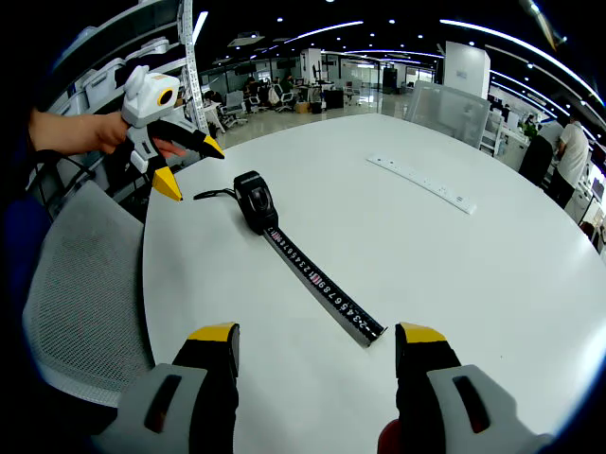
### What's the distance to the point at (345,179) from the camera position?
Somewhere near 42.6 centimeters.

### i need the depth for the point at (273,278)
25.9 centimeters.

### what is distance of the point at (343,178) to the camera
About 42.9 centimeters.

